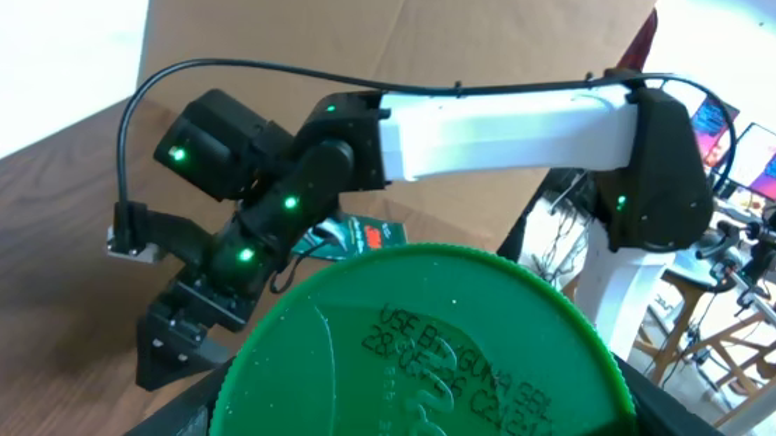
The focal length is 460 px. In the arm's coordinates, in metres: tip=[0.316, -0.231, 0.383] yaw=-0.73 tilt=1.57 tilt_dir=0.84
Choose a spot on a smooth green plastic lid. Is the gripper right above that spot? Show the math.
Smooth green plastic lid: at (418, 372)
Where the gripper would land: (416, 378)
Offset right in the picture ~ -0.004 m
Offset up in the picture ~ -0.016 m
Picture right, in the arm's axes = (cos(yaw), sin(yaw)) = (cos(-0.73), sin(-0.73)) = (0.745, -0.667)
Picture up, in the arm's axes = (-sin(yaw), cos(yaw)) = (0.667, 0.745)
Move = offset right * picture right + offset up * picture up = -0.004 * (0.745, -0.667) + (-0.016) * (0.667, 0.745) = (-0.014, -0.009) m
New position = tip + move = (0.316, -0.231) + (-0.014, -0.009) = (0.302, -0.240) m
Distance to move = sqrt((-0.014)**2 + (-0.009)**2) = 0.017 m
Lined up (within 0.02 m)? 0.017 < 0.02, so yes
